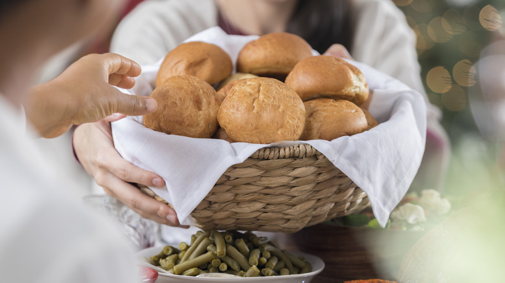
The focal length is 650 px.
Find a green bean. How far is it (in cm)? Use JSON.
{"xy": [193, 262], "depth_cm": 69.4}
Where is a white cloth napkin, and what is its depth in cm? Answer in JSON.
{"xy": [347, 154], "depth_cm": 66.5}
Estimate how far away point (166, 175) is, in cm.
66.2
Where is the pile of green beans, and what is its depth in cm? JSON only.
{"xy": [228, 256], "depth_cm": 70.8}
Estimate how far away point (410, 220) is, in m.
0.81
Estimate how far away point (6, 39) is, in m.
0.40
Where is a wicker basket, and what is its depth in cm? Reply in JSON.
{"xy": [277, 193], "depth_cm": 66.5}
